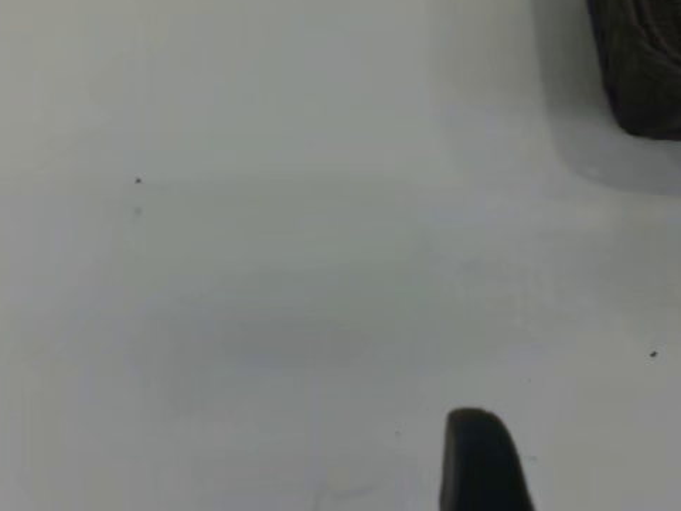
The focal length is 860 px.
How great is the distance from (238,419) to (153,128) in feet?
0.625

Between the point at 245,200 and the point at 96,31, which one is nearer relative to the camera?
the point at 245,200

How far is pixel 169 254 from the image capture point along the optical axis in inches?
18.82

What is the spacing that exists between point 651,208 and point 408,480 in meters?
0.218

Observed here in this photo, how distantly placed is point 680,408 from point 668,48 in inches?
7.19

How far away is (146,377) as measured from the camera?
1.451 ft

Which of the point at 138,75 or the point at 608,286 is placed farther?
the point at 138,75

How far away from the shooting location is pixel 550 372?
0.456m

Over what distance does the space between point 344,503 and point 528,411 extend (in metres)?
0.106

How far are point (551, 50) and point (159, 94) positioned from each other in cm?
25.0

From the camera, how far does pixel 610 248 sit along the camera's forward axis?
19.52 inches

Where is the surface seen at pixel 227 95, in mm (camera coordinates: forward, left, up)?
(534, 70, 99)

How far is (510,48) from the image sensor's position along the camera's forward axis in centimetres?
56.4

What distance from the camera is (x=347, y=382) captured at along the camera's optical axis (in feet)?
1.466

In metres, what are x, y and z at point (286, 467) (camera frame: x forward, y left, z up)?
(0.424, 0.026, -0.105)

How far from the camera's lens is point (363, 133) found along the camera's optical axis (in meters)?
0.525

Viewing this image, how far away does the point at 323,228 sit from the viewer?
19.35 inches

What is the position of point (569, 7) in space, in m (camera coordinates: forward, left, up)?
(0.583, -0.150, 0.163)

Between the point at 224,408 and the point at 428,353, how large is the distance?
110 mm

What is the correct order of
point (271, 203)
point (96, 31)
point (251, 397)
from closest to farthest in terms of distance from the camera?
point (251, 397), point (271, 203), point (96, 31)

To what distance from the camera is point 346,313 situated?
1.530 ft

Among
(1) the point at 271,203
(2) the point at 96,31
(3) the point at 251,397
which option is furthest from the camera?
(2) the point at 96,31
